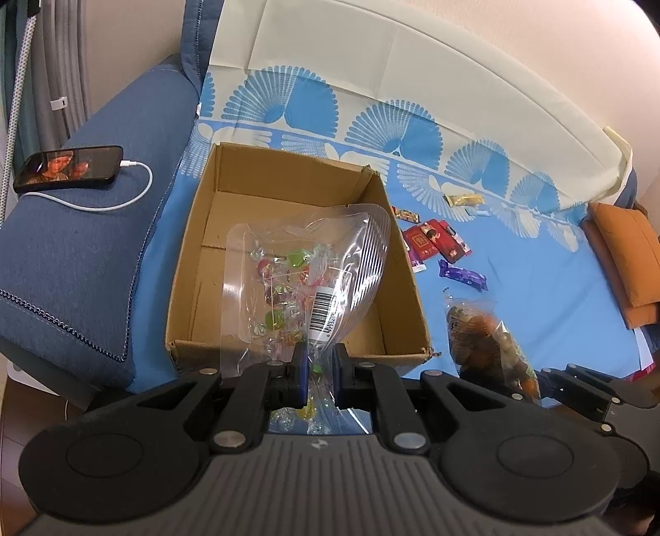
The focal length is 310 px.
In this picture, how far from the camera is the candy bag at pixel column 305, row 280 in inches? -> 6.3 inches.
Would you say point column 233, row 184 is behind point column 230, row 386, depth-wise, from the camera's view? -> Yes.
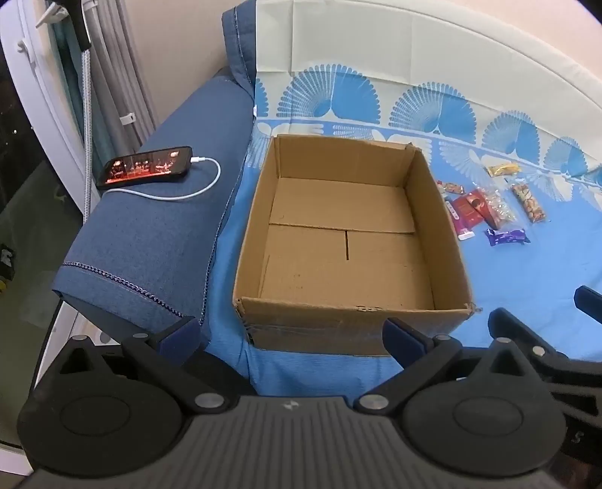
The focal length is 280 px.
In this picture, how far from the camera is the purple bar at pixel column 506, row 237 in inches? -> 18.9 inches.
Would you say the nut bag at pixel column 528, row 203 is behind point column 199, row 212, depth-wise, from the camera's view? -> Yes.
